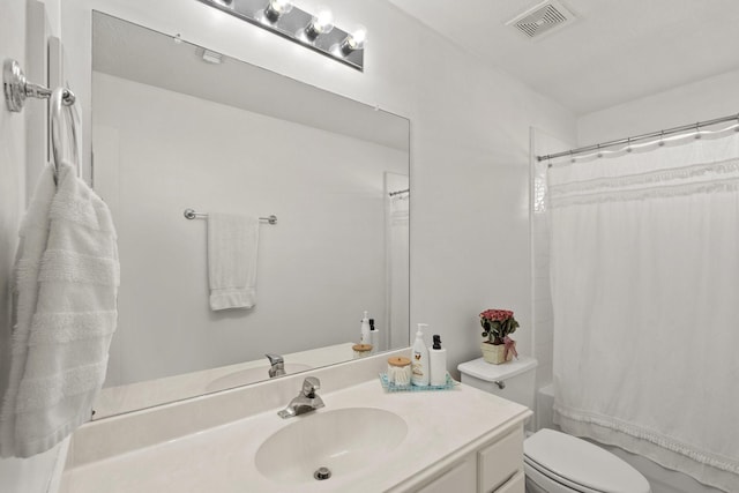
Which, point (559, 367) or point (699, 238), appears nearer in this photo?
point (699, 238)

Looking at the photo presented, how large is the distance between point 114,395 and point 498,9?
2008 mm

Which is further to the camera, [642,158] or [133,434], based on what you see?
[642,158]

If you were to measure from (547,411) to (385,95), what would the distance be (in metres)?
2.07

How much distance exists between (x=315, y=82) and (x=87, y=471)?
131cm

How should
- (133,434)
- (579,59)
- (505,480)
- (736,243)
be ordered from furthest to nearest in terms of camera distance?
1. (579,59)
2. (736,243)
3. (505,480)
4. (133,434)

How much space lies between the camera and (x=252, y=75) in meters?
1.19

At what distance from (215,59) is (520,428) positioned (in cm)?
150

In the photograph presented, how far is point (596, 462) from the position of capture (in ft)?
5.00

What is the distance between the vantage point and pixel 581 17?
5.42 ft

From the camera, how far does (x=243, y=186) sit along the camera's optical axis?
1.18 m

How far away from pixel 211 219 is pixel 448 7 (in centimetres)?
136

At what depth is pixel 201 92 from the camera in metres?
1.10

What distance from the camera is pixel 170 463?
879 millimetres

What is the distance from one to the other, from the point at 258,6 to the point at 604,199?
6.39 ft

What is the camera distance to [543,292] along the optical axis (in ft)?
7.74

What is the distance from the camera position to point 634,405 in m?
1.91

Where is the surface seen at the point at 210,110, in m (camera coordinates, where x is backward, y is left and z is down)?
(-1.11, 0.49, -0.42)

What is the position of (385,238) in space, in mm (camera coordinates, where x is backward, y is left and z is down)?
(-1522, -65, -34)

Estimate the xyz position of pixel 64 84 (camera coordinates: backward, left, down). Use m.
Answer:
(-0.70, 0.59, -0.31)

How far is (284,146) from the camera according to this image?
4.17ft

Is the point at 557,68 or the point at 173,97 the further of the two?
the point at 557,68

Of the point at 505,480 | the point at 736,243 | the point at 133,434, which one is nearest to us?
the point at 133,434
